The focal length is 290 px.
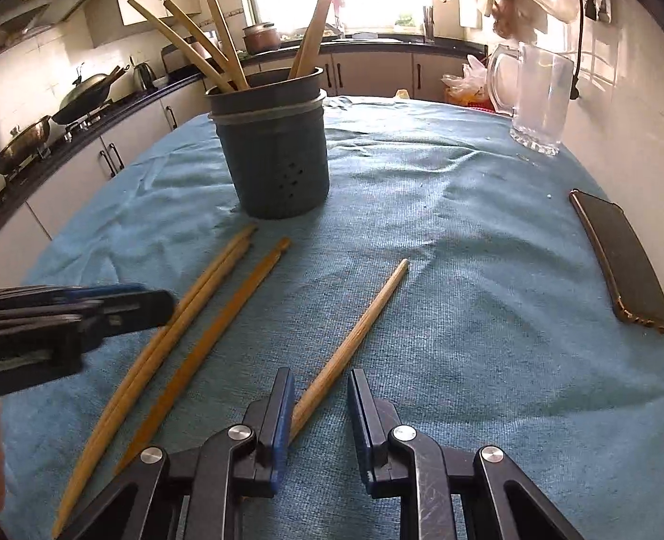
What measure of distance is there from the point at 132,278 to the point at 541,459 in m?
0.284

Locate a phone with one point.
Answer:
[621, 258]

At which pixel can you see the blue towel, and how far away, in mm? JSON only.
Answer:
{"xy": [466, 258], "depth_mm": 173}

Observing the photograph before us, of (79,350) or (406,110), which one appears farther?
(406,110)

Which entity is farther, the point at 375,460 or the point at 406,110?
the point at 406,110

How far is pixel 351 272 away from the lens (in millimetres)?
173

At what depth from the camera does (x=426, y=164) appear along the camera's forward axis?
10.27 inches

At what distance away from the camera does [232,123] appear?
0.520 ft

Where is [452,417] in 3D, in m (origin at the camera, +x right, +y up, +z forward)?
(0.054, -0.064, 0.109)

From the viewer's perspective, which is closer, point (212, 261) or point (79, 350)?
point (79, 350)

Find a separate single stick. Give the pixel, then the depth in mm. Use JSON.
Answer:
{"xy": [357, 334], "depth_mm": 139}

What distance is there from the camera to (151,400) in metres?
0.123

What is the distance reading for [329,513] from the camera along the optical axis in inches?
3.37

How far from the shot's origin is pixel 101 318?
9.2 centimetres

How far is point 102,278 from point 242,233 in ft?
0.446

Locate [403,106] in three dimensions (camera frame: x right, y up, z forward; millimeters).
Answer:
(116, 267, 410)

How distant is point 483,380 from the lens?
0.390ft

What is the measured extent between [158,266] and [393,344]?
0.581 feet

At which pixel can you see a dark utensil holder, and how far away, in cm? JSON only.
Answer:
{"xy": [274, 148], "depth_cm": 17.3}

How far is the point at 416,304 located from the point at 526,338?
6.7cm

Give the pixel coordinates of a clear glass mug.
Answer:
[537, 101]

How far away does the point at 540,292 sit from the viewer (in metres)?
0.150
